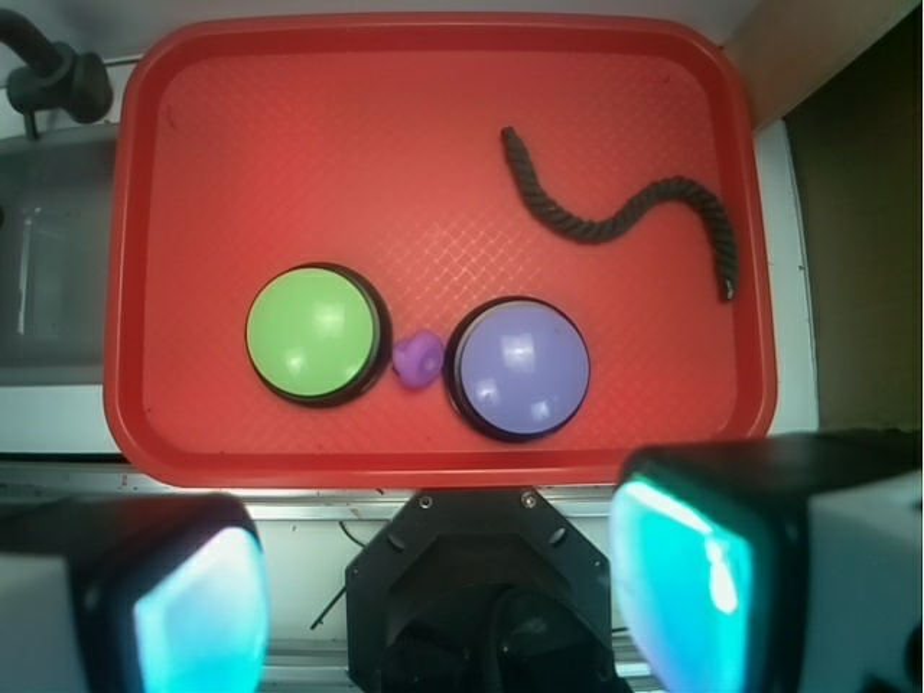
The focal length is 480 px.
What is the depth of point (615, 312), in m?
0.321
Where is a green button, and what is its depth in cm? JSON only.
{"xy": [311, 332], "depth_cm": 29.2}
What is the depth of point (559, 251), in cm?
32.4
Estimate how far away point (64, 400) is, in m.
0.342
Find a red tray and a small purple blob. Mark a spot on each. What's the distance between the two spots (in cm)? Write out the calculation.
Red tray: pixel (435, 468), depth ~ 30.6 cm
Small purple blob: pixel (416, 360), depth ~ 30.7 cm
Gap across the image ~ 7.0 cm
Depth gap = 30.7 - 30.6 = 0.1 cm
Straight-line distance = sqrt(gap across the image**2 + depth gap**2) = sqrt(7.0**2 + 0.1**2) = 7.0 cm
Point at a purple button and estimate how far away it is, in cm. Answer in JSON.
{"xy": [516, 365], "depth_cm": 28.4}
